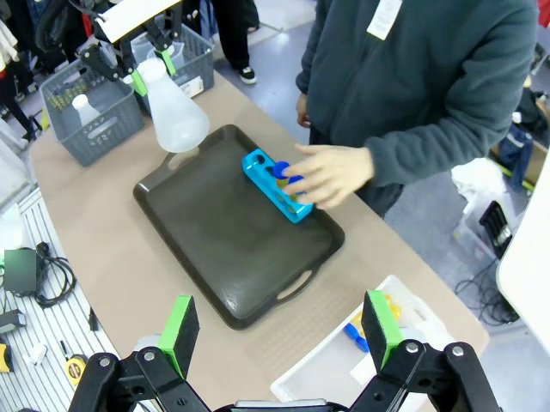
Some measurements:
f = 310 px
- does the surface at 345,200 exceed 300 mm in distance from the camera
= Yes
- How much further from the camera does the surface at 138,118 appear to be than the surface at 103,305 in mm? Number only.
= 152
- How far do you reckon the surface at 138,118 is from the surface at 531,125 in mm? Number only.
= 2194
- How far do you reckon the surface at 350,211 is from the surface at 103,305 in mm? Number only.
= 559
- The surface at 511,168 is less than 1300 mm from camera, true?
= No
- Distance between the surface at 345,200 and the surface at 511,168 please
In mm, please. Number only.
= 1880
- Which is the more distant of the surface at 350,211 and the surface at 531,125?
= surface at 531,125
